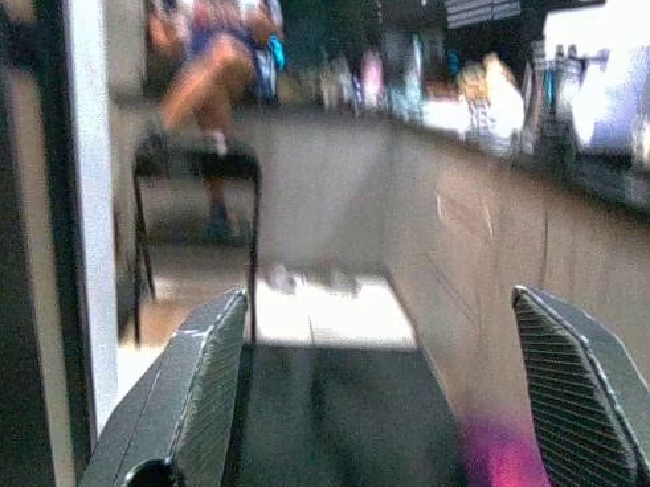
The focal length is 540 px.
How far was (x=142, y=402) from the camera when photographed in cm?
7.5

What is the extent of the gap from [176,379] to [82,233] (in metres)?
0.973

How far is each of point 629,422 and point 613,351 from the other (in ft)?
0.044

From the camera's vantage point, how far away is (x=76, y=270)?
0.948 m

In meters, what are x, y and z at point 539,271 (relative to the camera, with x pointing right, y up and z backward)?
(0.452, -0.060, -1.150)

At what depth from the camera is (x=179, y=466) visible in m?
0.068

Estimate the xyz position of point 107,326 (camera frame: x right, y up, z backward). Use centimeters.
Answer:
(-46.3, -17.7, -113.8)

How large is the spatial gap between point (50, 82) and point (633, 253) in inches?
39.17

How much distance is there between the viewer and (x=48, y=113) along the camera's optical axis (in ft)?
2.835

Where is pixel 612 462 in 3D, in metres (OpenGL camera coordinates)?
(0.038, -0.029, -0.072)

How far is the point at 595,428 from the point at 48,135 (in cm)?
95.7

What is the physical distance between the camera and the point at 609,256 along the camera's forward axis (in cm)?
95.7

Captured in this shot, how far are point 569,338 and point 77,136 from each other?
0.979 metres

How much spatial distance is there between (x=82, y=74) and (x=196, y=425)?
100.6cm

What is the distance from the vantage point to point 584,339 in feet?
0.278

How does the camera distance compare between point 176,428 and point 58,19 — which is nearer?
point 176,428

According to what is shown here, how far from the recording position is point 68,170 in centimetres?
90.0

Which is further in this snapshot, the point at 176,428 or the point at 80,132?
the point at 80,132

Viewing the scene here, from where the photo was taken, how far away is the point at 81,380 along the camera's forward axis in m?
1.000

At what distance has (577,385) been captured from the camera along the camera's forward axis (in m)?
0.083
